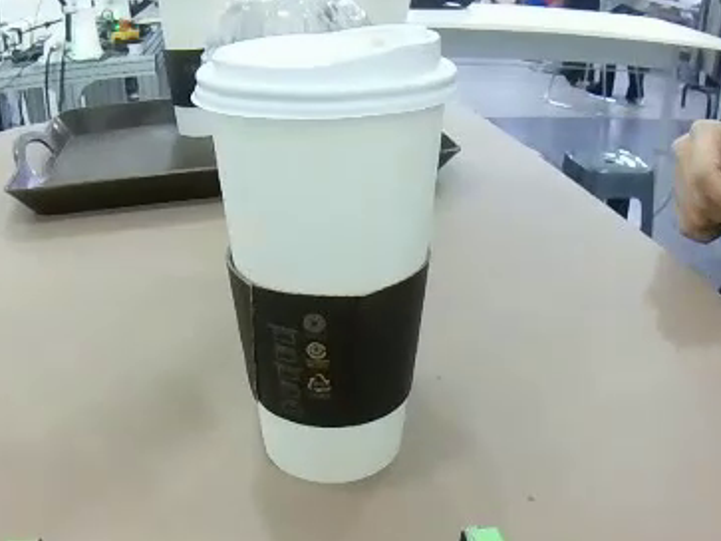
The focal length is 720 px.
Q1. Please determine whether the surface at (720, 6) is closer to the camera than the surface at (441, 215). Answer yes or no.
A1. No

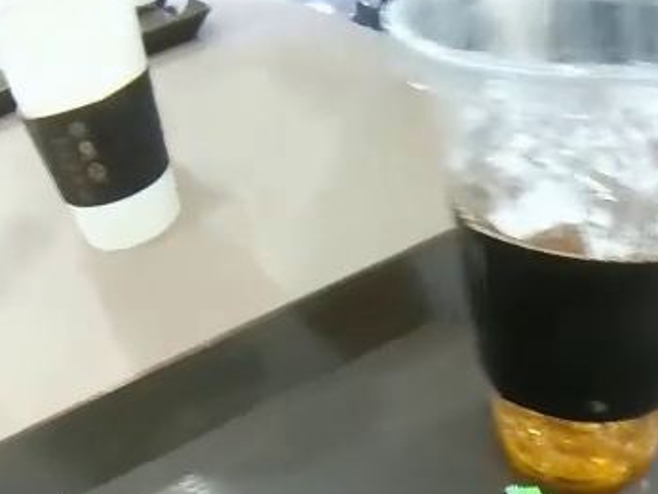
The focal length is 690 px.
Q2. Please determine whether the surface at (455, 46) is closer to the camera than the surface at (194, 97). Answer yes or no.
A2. Yes

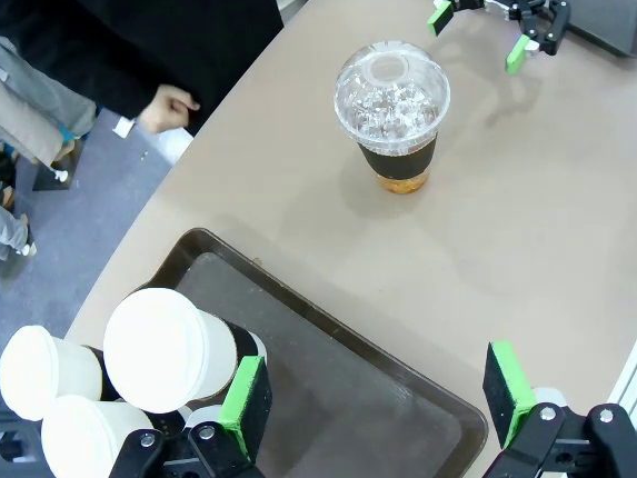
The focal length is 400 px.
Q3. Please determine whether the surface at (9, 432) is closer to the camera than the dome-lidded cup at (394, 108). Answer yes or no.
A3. No

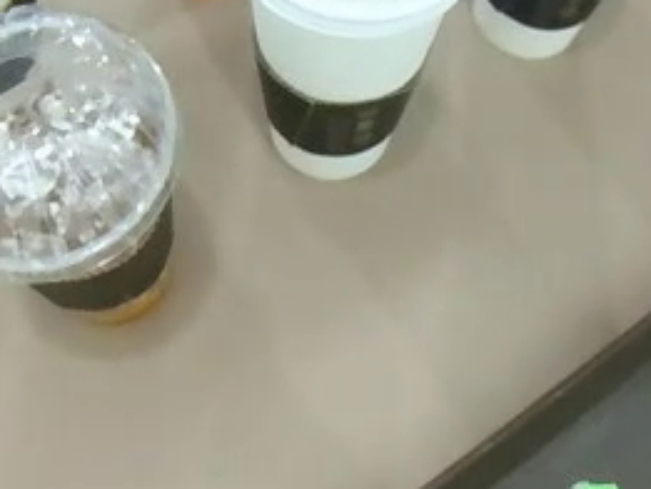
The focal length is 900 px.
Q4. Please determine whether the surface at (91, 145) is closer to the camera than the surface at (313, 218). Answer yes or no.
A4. Yes

